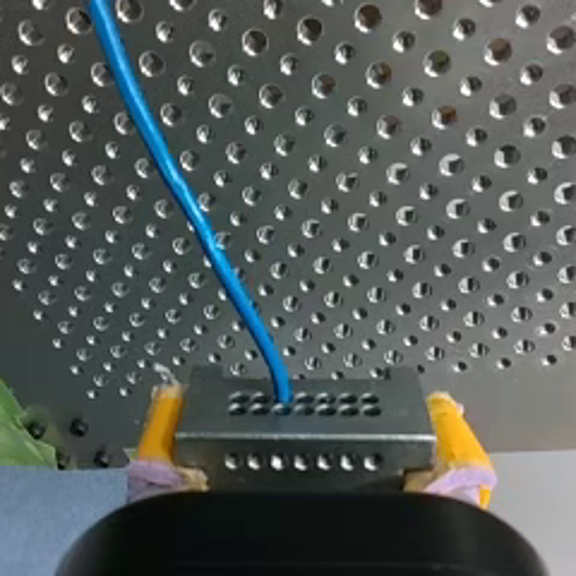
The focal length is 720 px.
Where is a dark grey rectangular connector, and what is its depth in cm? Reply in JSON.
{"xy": [339, 440], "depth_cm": 11.3}
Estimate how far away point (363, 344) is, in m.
0.347
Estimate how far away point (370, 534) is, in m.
0.080
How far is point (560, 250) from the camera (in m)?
0.293
